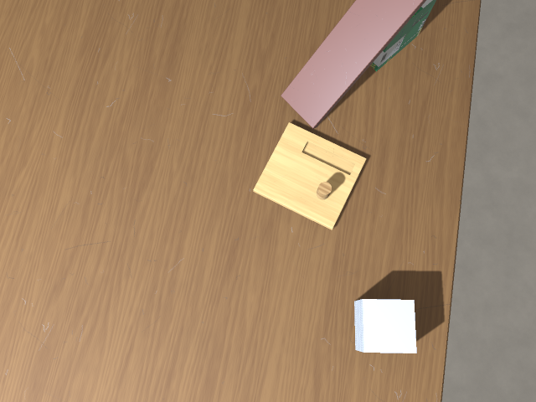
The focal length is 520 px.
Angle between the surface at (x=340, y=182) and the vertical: 90°
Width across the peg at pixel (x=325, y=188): 0.014 m
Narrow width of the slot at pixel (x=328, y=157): 0.014 m
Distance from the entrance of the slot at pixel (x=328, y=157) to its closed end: 0.004 m
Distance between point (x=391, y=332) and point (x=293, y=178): 0.184 m
